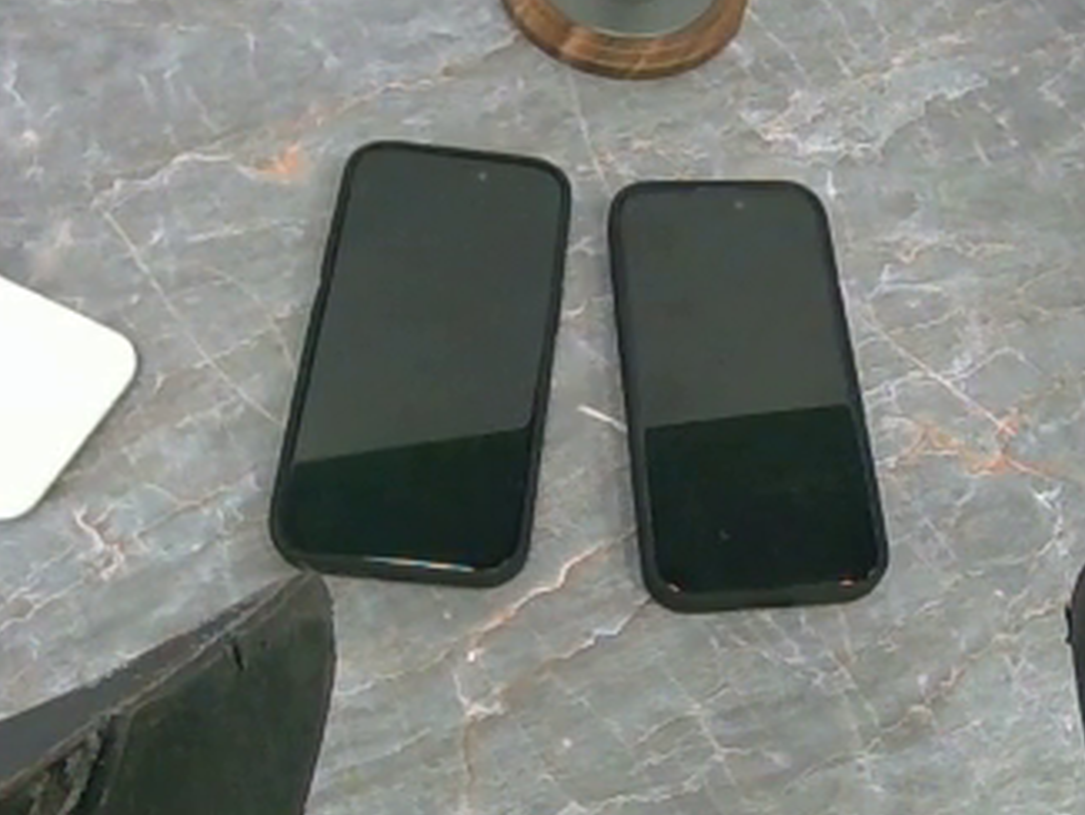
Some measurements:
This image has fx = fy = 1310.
Measuring how far the black phone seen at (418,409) is from the wooden disc, with the tape's end hooked on the wooden disc, which way does the tape run across the photo: right or left? Answer: left
If the arm must stay on the far side of the black phone from the wooden disc, which side of the black phone should it be on, left or right? Answer: left
